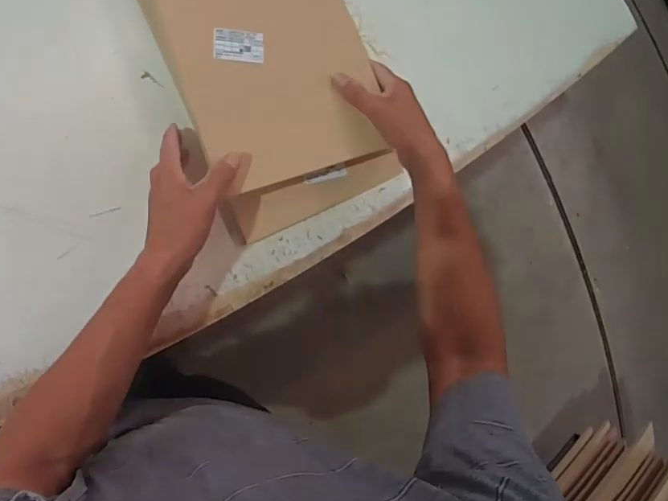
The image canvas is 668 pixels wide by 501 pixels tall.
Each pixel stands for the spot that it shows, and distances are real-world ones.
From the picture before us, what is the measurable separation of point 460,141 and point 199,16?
421mm

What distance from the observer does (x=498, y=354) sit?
478 mm

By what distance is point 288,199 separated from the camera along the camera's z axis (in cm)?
60.5

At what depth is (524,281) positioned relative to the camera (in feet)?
6.154

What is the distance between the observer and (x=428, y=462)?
354mm

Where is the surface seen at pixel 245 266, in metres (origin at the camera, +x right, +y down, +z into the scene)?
(-0.107, 0.020, 0.598)

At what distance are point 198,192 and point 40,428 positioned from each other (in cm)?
26.9

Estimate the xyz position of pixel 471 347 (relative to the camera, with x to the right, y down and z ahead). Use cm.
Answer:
(14.3, 10.0, 48.7)

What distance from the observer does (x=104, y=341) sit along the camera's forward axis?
399 millimetres

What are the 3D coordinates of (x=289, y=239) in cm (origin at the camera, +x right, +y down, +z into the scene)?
(-5.5, -1.4, 61.9)

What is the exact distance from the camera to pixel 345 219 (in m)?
0.656

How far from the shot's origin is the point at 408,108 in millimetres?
562

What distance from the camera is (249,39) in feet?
1.784

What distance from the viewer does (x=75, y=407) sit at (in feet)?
1.232
